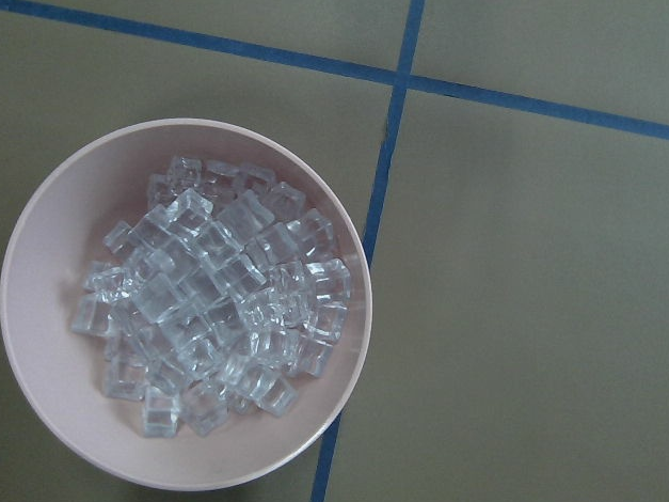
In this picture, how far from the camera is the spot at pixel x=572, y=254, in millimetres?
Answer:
358 mm
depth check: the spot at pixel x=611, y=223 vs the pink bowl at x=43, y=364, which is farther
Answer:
the spot at pixel x=611, y=223
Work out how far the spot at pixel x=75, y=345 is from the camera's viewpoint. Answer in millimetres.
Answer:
311 mm
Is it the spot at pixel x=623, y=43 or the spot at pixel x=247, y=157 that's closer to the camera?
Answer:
the spot at pixel x=247, y=157
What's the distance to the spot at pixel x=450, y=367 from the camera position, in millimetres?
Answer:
362 mm
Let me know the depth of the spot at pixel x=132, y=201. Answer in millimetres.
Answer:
322 mm
